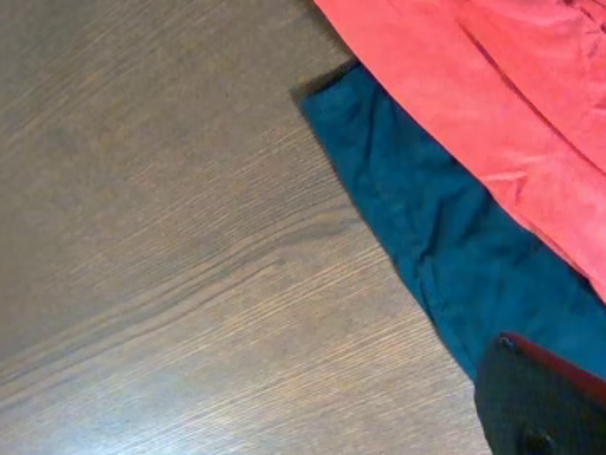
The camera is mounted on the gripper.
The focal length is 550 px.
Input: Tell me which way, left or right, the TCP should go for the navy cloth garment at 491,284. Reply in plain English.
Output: To grasp the navy cloth garment at 491,284, the jaws have to slide right.
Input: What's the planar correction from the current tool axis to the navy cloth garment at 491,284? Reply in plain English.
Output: To center the navy cloth garment at 491,284 on the tool axis, the gripper moves 0.154 m to the right and 0.128 m down.
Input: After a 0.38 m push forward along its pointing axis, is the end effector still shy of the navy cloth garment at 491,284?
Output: no
